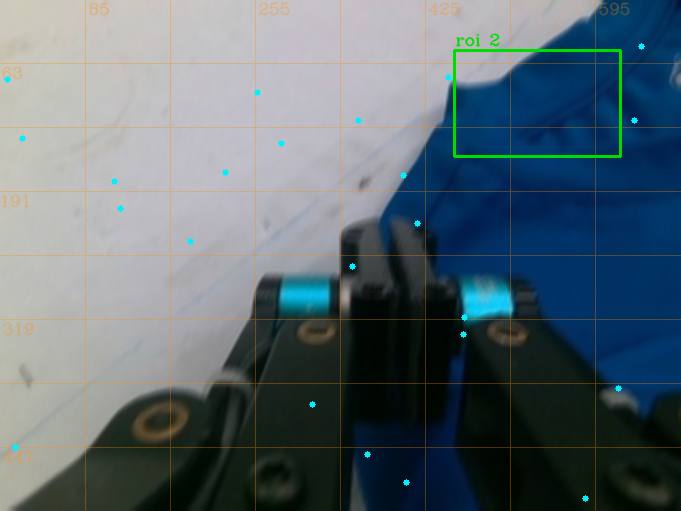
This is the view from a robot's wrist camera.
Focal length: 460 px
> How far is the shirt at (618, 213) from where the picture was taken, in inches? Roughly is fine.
About 5 in
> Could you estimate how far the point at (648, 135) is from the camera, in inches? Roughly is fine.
About 5 in
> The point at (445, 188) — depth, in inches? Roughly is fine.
About 5 in
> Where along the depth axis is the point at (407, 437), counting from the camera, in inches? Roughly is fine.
About 3 in
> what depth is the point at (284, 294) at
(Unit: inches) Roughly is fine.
About 3 in
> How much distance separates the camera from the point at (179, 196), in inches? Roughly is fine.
About 5 in
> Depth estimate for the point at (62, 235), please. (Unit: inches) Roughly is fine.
About 5 in
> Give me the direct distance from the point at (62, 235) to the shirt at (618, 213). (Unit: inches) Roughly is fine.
About 6 in
